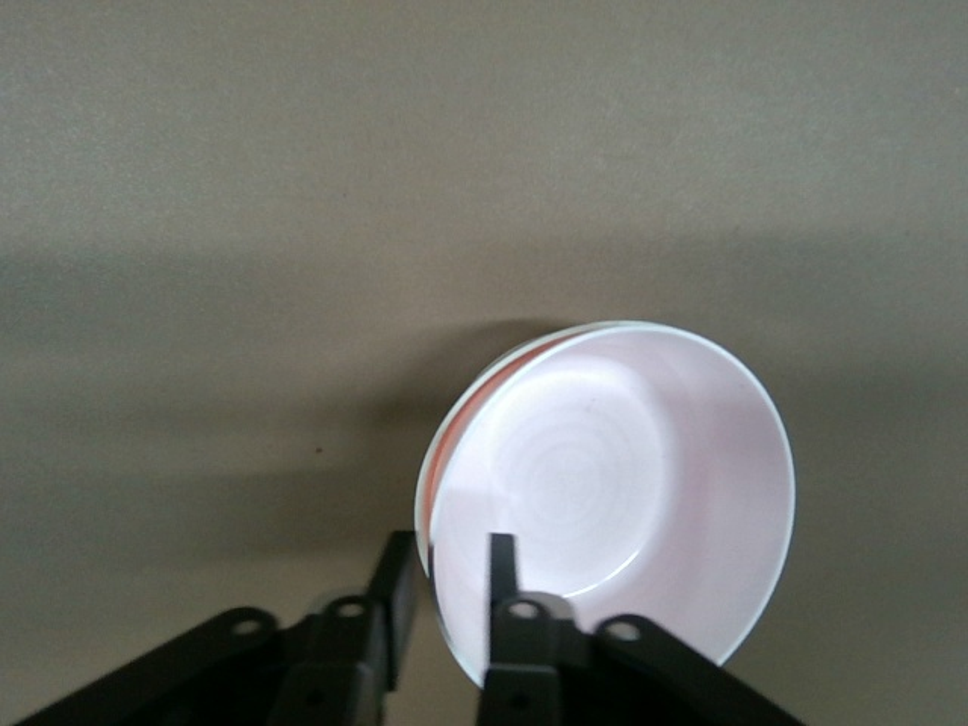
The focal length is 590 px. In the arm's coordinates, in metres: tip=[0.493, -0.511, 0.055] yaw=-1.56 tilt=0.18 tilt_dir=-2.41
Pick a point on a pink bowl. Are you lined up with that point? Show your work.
Pink bowl: at (620, 468)
Spot straight below the gripper: (445, 533)
Error right in the image ≈ 0.065 m
Error up in the image ≈ 0.014 m
Image right, in the arm's axes = (cos(yaw), sin(yaw)) = (cos(-1.56), sin(-1.56)) = (0.011, -1.000)
Image up, in the arm's axes = (-sin(yaw), cos(yaw)) = (1.000, 0.011)
Move = error right × image right + error up × image up = 0.065 × (0.011, -1.000) + 0.014 × (1.000, 0.011) = (0.015, -0.065) m
Goal = tip + move = (0.493, -0.511) + (0.015, -0.065) = (0.508, -0.576) m
Length of the move = √(0.015² + (-0.065)²) = 0.067 m
Lined up (within 0.02 m)? 0.067 ≥ 0.02, so no
